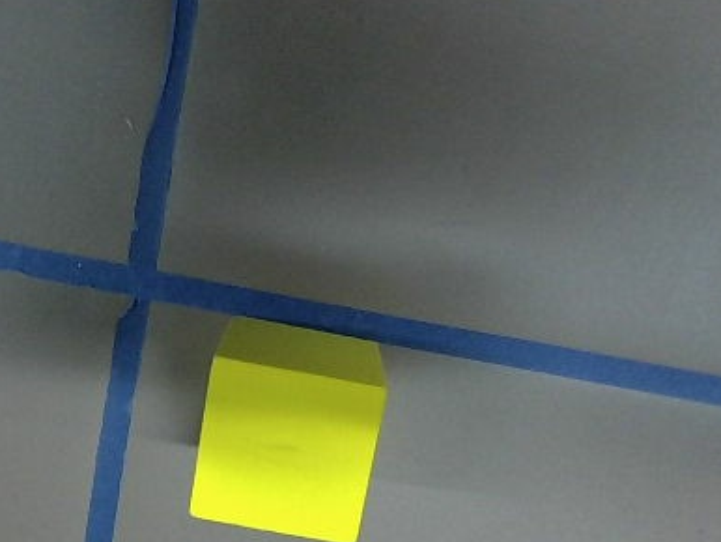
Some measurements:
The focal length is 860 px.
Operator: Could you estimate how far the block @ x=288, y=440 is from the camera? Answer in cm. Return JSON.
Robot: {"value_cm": 23.8}
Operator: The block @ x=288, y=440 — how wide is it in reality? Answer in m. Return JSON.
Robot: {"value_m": 0.048}
